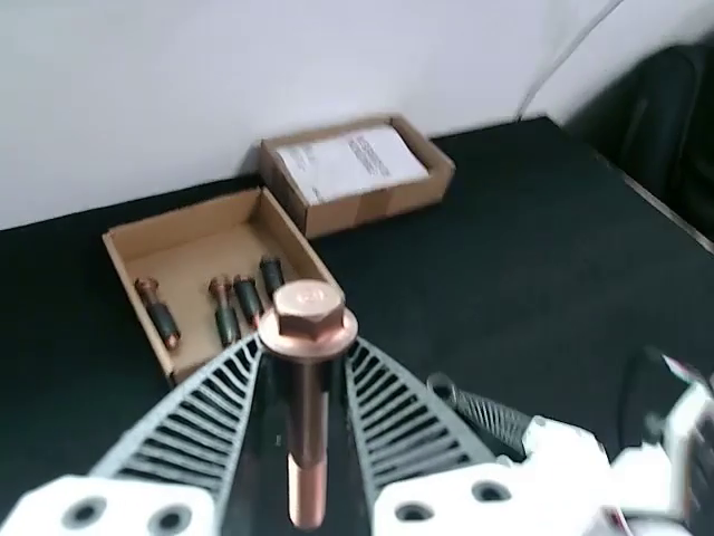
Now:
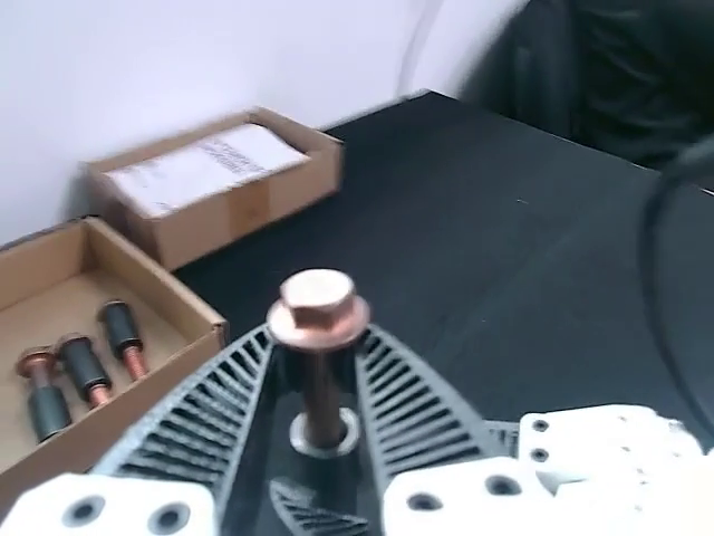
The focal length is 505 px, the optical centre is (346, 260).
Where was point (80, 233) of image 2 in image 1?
[256, 198]
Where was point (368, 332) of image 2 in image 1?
on the gripper
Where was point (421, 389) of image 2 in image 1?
on the gripper
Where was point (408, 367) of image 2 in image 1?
on the gripper
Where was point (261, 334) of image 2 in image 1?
on the gripper
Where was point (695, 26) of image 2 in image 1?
out of view
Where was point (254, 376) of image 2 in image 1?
on the gripper
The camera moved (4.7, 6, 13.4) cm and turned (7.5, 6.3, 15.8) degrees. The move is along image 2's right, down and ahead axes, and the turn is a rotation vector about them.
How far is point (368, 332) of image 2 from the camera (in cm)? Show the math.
Match in image 1: it moves with the camera, so can't triangulate
Depth ≈ 11.8 cm
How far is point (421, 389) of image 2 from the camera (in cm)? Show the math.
Match in image 1: it moves with the camera, so can't triangulate
Depth ≈ 9.7 cm
